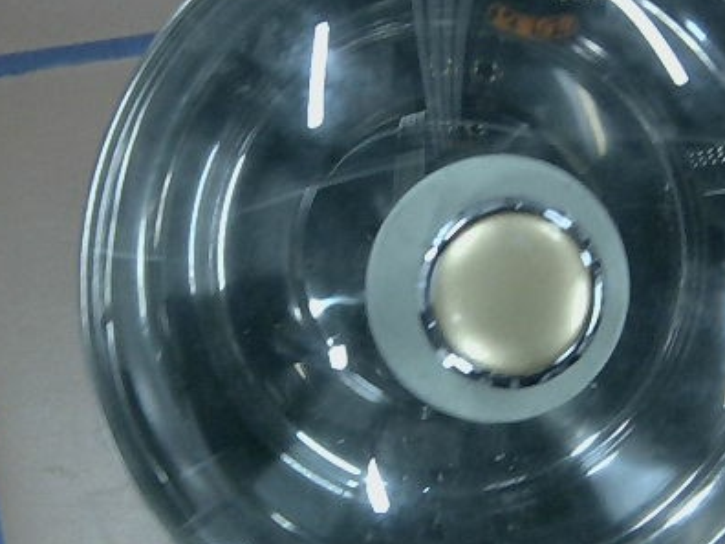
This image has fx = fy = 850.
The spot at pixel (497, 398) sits 0.203 m from the camera.
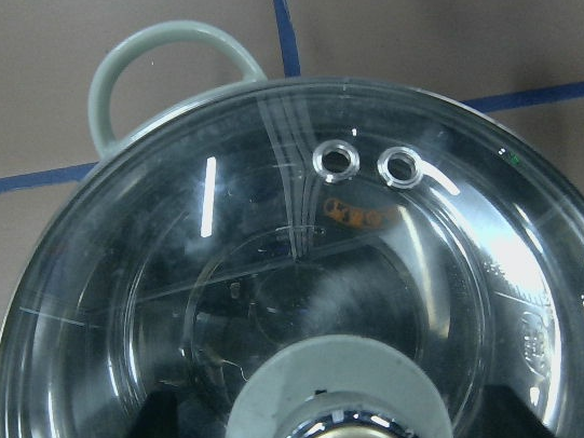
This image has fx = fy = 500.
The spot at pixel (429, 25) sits 0.316 m from the camera.
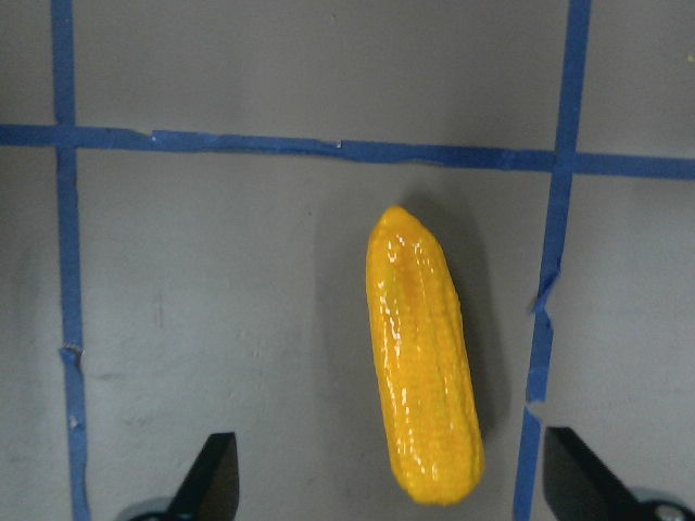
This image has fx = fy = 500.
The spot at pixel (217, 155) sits 0.236 m from the camera.
